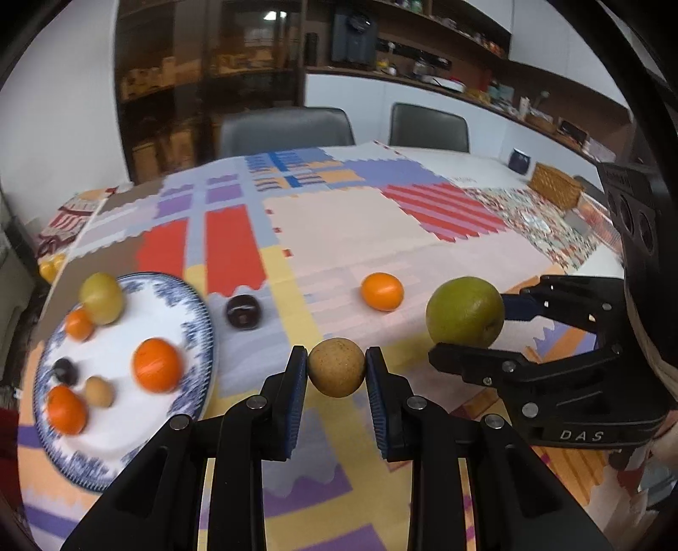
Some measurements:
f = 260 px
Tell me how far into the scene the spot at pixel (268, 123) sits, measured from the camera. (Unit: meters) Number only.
0.553

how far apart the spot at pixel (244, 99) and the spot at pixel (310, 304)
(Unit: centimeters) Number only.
124.8

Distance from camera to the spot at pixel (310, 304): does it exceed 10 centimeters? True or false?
True.

